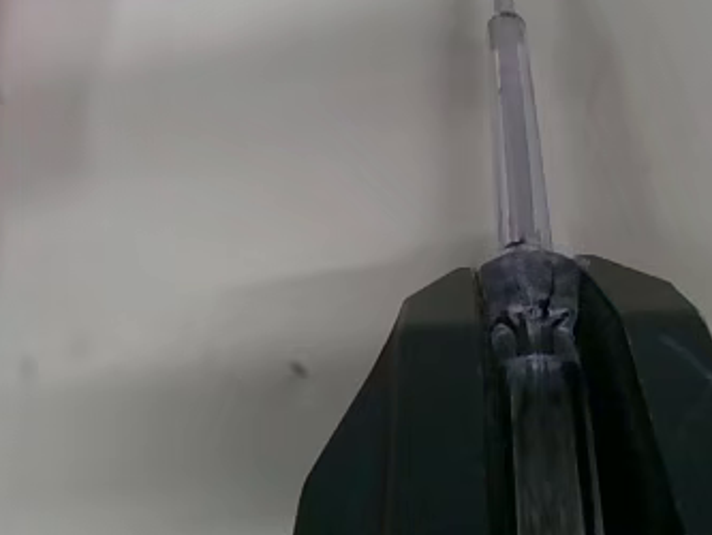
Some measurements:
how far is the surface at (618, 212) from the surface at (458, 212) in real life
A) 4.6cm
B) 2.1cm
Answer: B
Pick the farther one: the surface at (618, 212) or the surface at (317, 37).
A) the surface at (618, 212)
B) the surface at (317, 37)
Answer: B
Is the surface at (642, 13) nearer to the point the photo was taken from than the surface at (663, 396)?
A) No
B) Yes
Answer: A
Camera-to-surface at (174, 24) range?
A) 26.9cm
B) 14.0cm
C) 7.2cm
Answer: B
